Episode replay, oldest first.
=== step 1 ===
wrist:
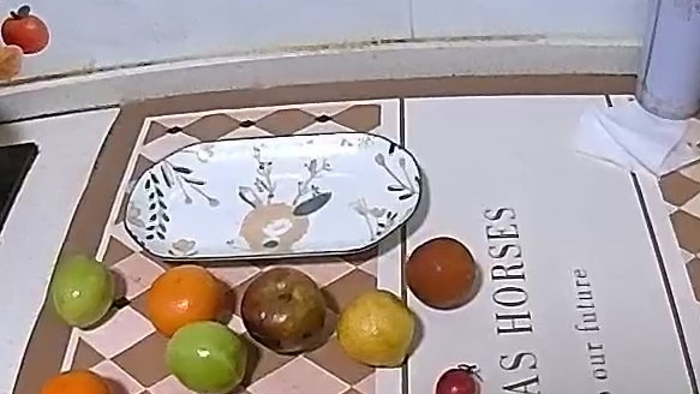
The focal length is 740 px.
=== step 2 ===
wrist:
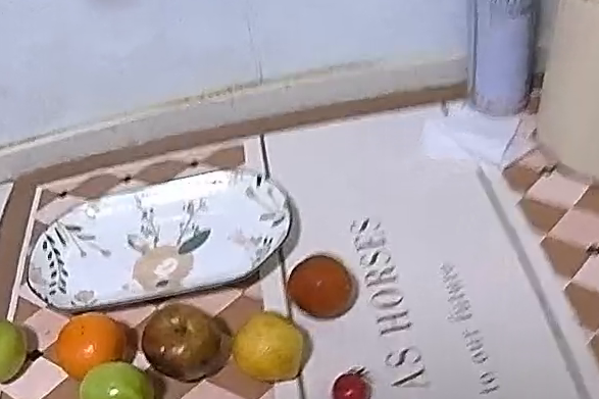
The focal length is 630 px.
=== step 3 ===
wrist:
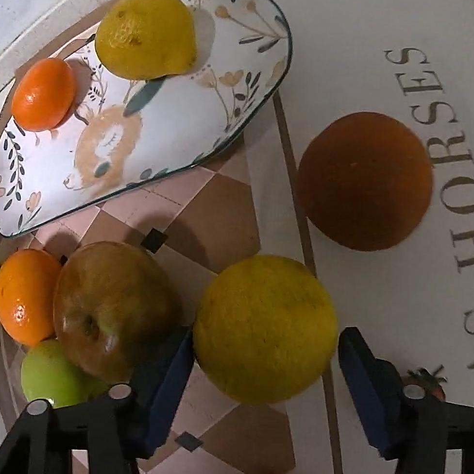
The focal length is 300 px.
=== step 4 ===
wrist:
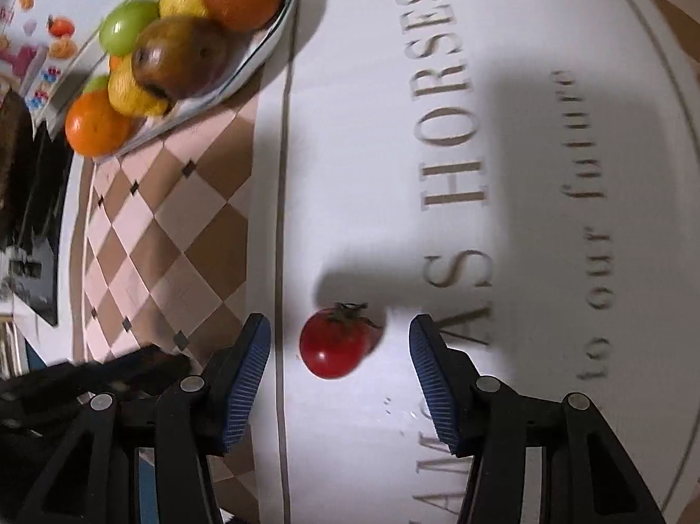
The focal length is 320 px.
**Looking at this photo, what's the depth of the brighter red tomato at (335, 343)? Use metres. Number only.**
0.119

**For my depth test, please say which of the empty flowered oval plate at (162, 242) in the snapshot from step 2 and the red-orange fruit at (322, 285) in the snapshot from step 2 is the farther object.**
empty flowered oval plate

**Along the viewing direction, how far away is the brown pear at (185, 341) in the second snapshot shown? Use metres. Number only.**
0.494

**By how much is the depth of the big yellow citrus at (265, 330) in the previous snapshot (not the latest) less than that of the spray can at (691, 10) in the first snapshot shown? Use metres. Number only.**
0.550

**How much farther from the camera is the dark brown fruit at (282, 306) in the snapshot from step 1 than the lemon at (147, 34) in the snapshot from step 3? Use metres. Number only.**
0.422

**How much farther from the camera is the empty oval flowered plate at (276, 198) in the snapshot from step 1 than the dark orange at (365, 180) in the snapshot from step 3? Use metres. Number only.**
0.586

